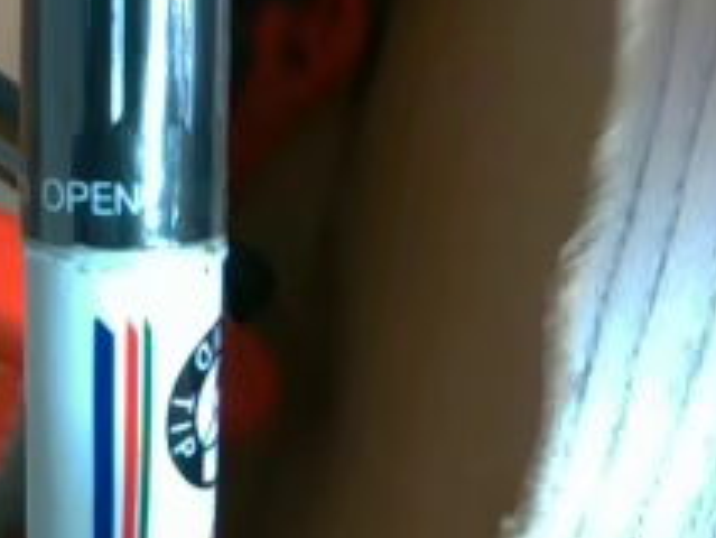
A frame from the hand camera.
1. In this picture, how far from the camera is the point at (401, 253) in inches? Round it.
7 inches
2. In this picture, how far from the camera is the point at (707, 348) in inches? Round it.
9 inches
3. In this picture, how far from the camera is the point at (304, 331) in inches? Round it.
8 inches
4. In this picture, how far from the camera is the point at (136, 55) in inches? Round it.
3 inches
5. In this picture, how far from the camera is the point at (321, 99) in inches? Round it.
8 inches
